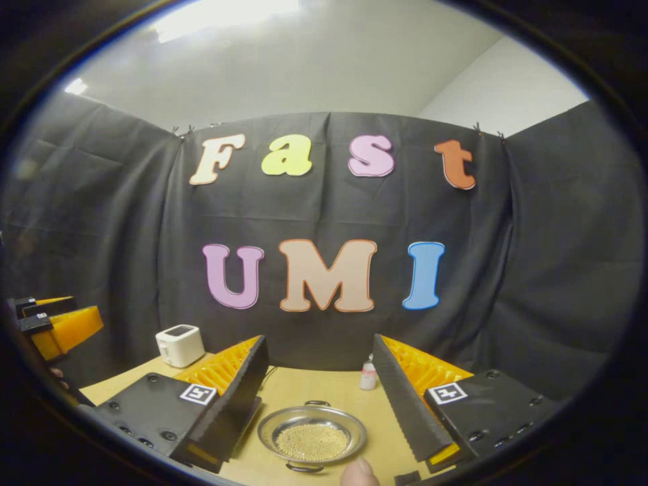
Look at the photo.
* **white boxy appliance (x, y):** (179, 344)
* **wooden table position in the image:** (322, 391)
